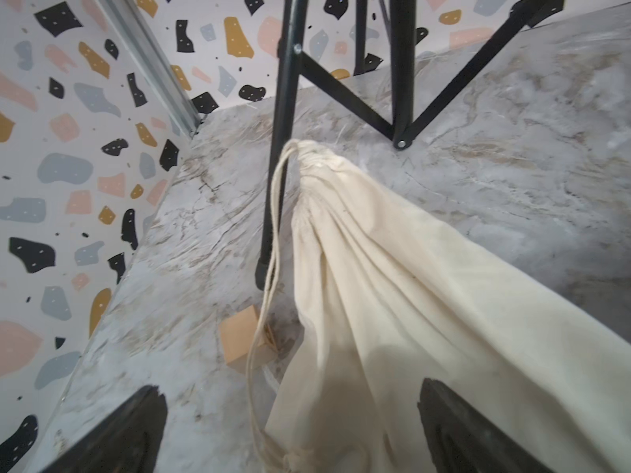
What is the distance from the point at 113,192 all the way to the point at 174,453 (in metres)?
0.322

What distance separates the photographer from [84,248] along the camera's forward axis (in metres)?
0.304

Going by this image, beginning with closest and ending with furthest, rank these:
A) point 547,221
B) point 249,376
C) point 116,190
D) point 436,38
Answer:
1. point 249,376
2. point 547,221
3. point 116,190
4. point 436,38

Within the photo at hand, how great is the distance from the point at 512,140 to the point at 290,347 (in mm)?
262

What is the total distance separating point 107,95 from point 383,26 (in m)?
0.399

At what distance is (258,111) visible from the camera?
424 millimetres

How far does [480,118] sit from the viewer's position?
0.289 metres

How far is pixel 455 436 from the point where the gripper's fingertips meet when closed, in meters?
0.050

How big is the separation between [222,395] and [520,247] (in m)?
0.237

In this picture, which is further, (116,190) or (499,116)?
(116,190)

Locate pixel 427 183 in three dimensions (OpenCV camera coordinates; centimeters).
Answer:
(10.1, -4.5, 25.6)

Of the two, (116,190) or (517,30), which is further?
(116,190)

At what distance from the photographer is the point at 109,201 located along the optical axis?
13.42 inches

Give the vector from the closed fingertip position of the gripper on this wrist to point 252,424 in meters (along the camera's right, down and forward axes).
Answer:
(-0.033, 0.062, 0.075)

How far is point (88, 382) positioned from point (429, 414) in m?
0.281

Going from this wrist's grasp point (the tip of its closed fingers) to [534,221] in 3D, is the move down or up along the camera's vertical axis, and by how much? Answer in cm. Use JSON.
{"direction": "up", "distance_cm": 6.4}

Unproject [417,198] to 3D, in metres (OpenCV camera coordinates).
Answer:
(0.089, -0.031, 0.248)

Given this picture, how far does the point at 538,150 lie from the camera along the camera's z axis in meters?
0.249

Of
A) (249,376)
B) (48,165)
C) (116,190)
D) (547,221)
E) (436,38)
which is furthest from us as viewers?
(436,38)

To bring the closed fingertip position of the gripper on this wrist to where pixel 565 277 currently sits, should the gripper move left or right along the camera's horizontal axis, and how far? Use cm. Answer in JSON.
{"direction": "right", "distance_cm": 16.8}

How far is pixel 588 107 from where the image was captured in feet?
0.866

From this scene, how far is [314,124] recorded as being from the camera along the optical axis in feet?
1.190

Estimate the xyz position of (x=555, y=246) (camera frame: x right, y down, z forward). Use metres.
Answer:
(0.164, 0.007, 0.199)

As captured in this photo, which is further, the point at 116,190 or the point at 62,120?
the point at 116,190

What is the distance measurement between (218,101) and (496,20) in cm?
43.5

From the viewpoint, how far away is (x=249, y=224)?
282 mm

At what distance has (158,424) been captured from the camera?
0.275 ft
